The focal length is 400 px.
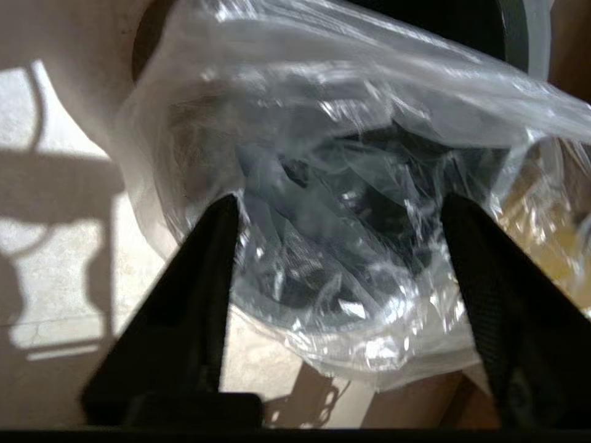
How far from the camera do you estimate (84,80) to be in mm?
392

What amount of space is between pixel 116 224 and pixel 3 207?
10.7cm

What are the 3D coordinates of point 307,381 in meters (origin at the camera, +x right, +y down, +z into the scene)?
(0.021, 0.318, 0.791)

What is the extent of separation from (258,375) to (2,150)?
0.515 m

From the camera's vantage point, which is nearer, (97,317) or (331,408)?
(97,317)

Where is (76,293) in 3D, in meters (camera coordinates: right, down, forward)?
(-0.261, 0.086, 0.476)

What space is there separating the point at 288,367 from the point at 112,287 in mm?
374

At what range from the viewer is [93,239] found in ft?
1.508

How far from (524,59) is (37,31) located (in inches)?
15.60

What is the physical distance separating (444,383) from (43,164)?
1.098 metres

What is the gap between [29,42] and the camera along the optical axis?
359 millimetres

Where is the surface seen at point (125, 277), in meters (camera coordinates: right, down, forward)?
(-0.213, 0.069, 0.499)

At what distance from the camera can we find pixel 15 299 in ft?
1.455

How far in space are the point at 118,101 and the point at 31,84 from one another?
7.5 cm

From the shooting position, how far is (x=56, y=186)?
1.371 feet

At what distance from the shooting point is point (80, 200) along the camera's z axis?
43.5 centimetres

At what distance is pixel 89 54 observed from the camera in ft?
1.261

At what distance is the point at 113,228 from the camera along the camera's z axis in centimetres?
46.6

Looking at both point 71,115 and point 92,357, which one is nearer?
point 71,115

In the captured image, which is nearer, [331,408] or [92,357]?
[92,357]

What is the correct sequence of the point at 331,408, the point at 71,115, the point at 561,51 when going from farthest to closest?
the point at 331,408 → the point at 561,51 → the point at 71,115

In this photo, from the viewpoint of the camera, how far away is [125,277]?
0.499 metres

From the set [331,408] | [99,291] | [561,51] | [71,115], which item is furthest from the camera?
[331,408]
